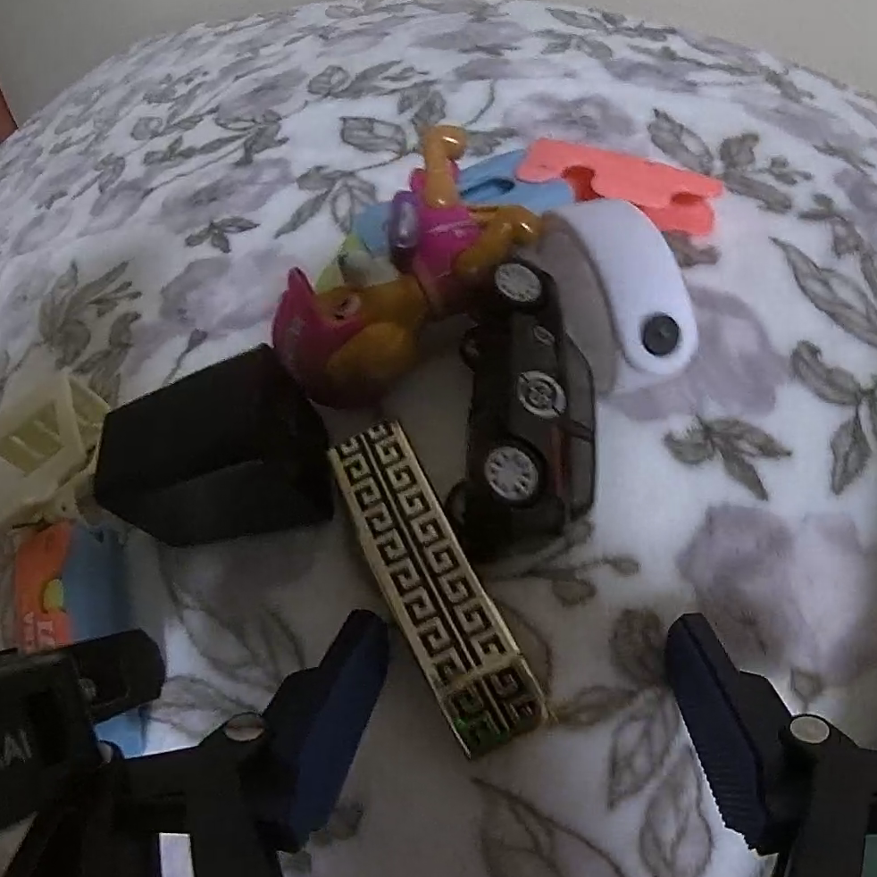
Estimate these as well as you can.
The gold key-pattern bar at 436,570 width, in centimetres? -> 2
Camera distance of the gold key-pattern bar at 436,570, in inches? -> 4
